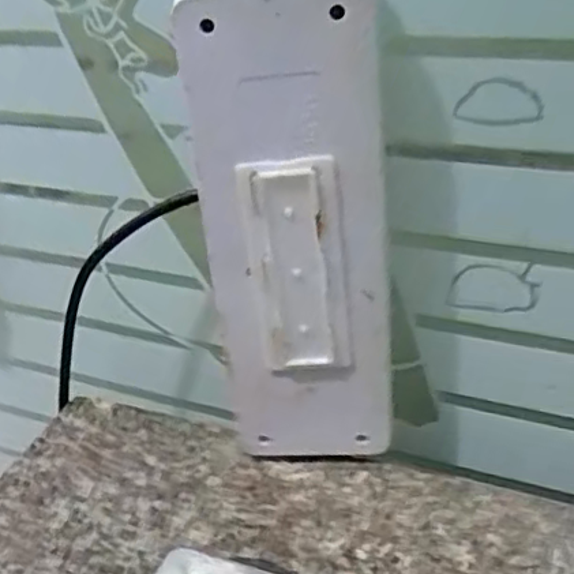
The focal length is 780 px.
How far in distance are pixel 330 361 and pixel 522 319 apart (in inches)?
3.52

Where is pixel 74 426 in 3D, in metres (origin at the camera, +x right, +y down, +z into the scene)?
(-0.116, 0.076, 0.419)

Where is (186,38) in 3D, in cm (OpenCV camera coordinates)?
(-3.8, -9.4, 29.3)

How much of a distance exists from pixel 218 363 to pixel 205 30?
0.689 ft

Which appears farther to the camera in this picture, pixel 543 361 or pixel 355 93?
pixel 543 361

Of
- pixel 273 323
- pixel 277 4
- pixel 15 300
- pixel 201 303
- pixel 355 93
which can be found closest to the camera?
pixel 277 4

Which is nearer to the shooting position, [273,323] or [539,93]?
[539,93]

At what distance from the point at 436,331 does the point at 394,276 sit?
1.35 inches

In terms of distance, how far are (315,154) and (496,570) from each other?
0.613 ft

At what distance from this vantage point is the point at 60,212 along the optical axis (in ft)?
1.439

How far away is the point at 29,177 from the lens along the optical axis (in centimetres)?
43.2

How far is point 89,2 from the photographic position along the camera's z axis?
36.1 cm

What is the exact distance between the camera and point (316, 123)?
0.306 m

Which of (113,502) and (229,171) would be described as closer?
(229,171)

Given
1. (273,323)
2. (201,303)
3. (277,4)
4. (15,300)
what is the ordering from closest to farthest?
(277,4) → (273,323) → (201,303) → (15,300)

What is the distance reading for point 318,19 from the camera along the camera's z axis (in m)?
0.279

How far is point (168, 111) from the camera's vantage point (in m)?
0.371

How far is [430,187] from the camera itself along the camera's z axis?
34.3 centimetres

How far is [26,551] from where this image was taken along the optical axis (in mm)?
350

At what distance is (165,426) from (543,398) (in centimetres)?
19.3

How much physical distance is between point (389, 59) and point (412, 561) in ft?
0.677

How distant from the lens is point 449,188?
0.340 metres

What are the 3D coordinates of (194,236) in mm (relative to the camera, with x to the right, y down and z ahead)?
(-48, -26, 400)
